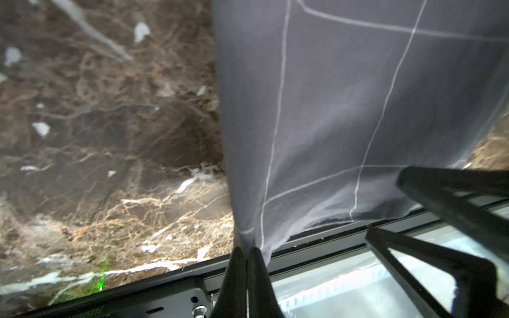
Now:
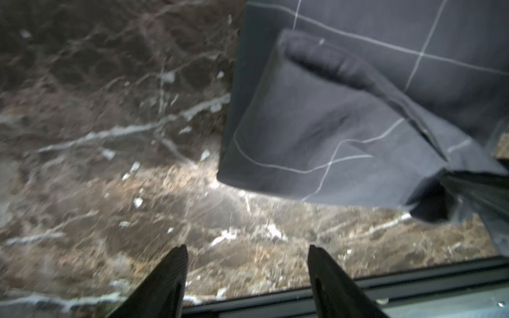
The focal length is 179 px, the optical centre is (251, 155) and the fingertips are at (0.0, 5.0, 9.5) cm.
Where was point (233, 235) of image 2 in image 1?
[207, 175]
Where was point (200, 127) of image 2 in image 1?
out of view
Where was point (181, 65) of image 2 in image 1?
out of view
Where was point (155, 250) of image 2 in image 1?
[95, 206]
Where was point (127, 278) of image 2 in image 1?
[64, 252]
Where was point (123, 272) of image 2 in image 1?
[54, 244]
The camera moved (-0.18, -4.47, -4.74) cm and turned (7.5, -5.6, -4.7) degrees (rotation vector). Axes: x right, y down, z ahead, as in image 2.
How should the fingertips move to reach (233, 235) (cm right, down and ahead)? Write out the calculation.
Match in image 1: (207, 175)
Lens distortion: small, but non-square pixels can throw off triangulation
Estimated depth ≈ 16.9 cm
Right of the camera ≈ -1.7 cm
Down from the camera ≈ 7.1 cm
Offset = (right, down, depth) - fingertips = (-1.7, 7.1, 16.9) - (0.0, 5.0, 9.5) = (-1.7, 2.1, 7.4) cm
If I closed now, would that point be between the fingertips? no
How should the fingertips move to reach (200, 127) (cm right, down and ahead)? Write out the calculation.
Match in image 1: out of view, so can't triangulate
Estimated depth ≈ 13.2 cm
Right of the camera = (x - centre x) * depth / focal length = (200 - 251) * 13.2 / 179 = -3.8 cm
Down from the camera = (y - centre y) * depth / focal length = (127 - 155) * 13.2 / 179 = -2.1 cm
Offset = (right, down, depth) - fingertips = (-3.8, -2.1, 13.2) - (0.0, 5.0, 9.5) = (-3.8, -7.1, 3.7) cm
If I closed now, would that point be between the fingertips? no
